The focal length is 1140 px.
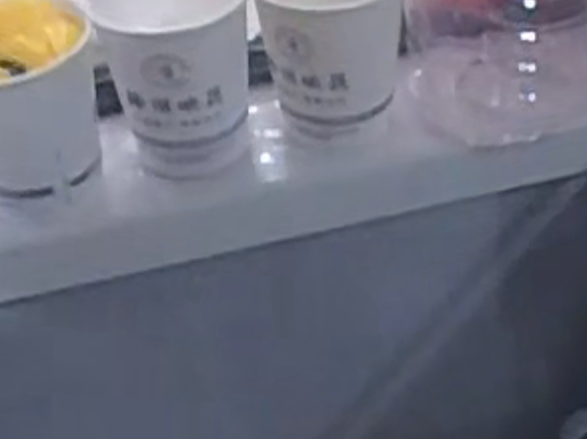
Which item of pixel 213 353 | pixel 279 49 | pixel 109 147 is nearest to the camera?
pixel 279 49

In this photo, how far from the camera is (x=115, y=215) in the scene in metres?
0.53

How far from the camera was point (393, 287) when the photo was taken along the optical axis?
61.0 cm

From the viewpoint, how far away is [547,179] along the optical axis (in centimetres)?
57.0

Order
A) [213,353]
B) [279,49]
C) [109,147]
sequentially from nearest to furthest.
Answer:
1. [279,49]
2. [109,147]
3. [213,353]

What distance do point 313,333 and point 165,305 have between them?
0.09 m

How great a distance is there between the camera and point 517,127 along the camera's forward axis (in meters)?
0.54

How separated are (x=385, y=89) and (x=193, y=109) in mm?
89

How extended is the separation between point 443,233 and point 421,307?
0.196ft

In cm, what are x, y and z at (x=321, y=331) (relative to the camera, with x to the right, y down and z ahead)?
(1.6, 6.2, 63.2)

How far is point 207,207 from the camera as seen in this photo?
53.9 cm

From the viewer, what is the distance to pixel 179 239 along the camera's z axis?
538 mm

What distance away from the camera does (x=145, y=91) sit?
1.614 ft

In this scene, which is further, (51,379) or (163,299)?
(51,379)

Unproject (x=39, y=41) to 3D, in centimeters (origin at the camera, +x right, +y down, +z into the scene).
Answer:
(-10.3, -7.2, 46.6)

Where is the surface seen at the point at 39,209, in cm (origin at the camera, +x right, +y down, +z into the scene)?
(-11.1, -0.4, 50.7)

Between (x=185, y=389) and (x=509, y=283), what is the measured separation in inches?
7.64

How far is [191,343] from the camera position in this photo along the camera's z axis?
2.035 ft

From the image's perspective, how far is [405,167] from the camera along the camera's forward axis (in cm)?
55.1

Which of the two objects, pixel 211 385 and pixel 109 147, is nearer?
pixel 109 147

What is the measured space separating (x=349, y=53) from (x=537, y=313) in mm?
224

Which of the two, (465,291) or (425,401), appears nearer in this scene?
(465,291)

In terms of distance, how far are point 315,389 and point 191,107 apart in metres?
0.24
